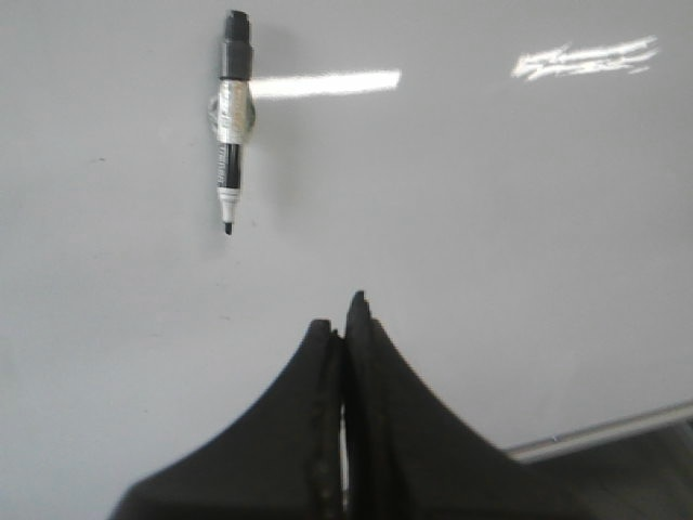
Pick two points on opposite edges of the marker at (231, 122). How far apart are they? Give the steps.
Actual size ≈ 2.0 cm
Endpoints: (218, 122), (249, 122)
Size in pixels = 249 - 218 = 31 px
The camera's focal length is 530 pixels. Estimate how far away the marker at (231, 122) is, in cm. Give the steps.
Distance from the camera = focal length · actual size / size in pixels = 530 · 2.0 / 31 = 34.2 cm
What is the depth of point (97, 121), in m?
0.34
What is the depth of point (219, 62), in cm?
35.0
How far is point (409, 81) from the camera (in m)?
0.39
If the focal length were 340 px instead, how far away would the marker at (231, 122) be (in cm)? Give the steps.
Distance from the camera = focal length · actual size / size in pixels = 340 · 2.0 / 31 = 21.9 cm
